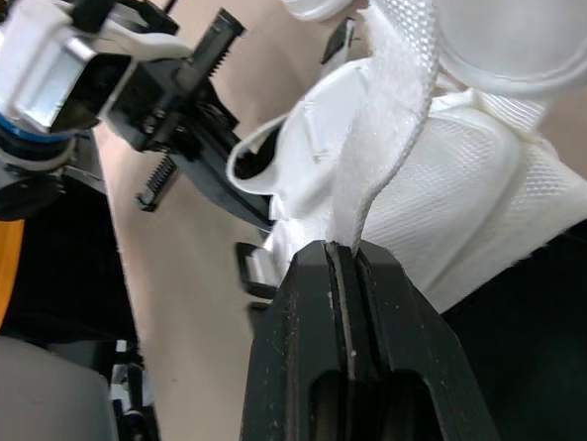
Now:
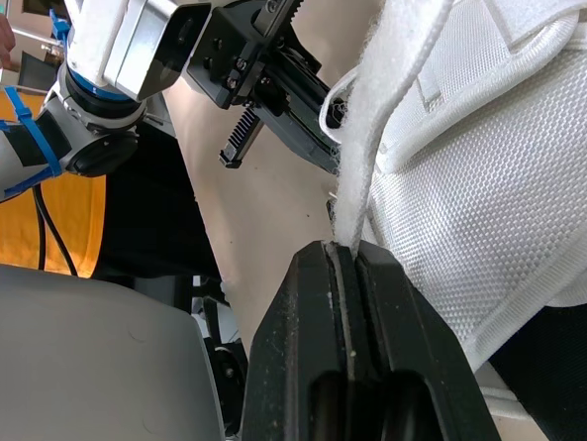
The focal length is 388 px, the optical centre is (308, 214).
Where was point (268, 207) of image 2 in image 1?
[189, 257]
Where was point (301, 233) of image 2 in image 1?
[218, 281]
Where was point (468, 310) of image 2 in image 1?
hidden
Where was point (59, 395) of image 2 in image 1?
out of view
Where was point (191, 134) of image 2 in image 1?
[119, 186]
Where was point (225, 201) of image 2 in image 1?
[147, 252]
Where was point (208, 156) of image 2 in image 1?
[134, 207]
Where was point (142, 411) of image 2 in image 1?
out of view
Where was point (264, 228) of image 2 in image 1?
[184, 277]
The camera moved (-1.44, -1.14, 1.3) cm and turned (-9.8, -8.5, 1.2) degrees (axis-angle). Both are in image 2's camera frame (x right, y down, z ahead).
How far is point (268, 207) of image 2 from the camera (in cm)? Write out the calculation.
Match in image 1: (189, 257)
Lens distortion: small
With the camera's turn undone = (189, 257) rotated by (9.8, 8.5, -1.2) degrees = (250, 192)
Parallax in x = 250 - 268 = -18 px
Pixels from centre = 250 - 308 = -58 px
Depth = (focal length · move right - pixels from centre · move ahead) / parallax = (388 · (-1.44) - (-58) · 1.3) / (-18) = (-558.72 - (-75.4)) / (-18) = -483.32 / (-18) = 26.9 cm
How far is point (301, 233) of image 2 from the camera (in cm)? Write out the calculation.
Match in image 1: (218, 281)
Lens distortion: small
With the camera's turn undone = (218, 281) rotated by (9.8, 8.5, -1.2) degrees = (279, 214)
Parallax in x = 279 - 301 = -22 px
Pixels from centre = 279 - 308 = -29 px
Depth = (focal length · move right - pixels from centre · move ahead) / parallax = (388 · (-1.44) - (-29) · 1.3) / (-22) = (-558.72 - (-37.7)) / (-22) = -521.02 / (-22) = 23.7 cm
